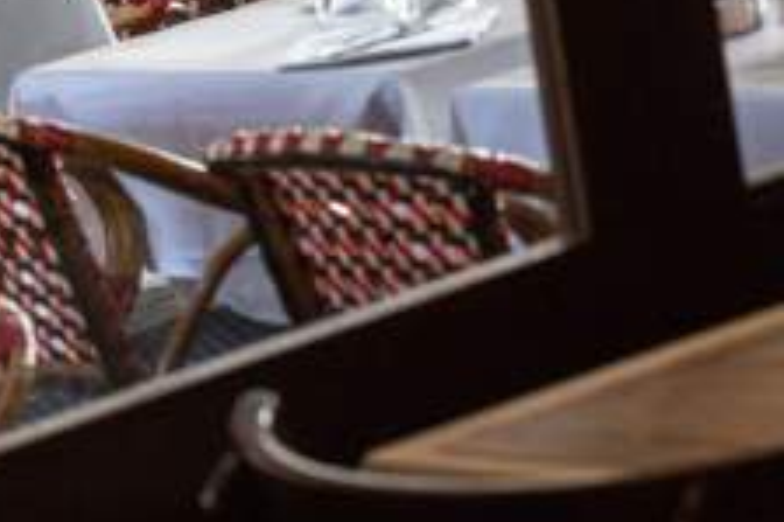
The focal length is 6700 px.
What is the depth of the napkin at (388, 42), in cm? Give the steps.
Endpoints: (283, 55), (493, 24)
Actual size ≈ 27.2 cm
Apparent size = √((493 − 283)² + (55 − 24)²) = 212 px
Distance from the camera = focal length × actual size ÷ apparent size = 6700 × 27.2 ÷ 212 = 859.6 cm
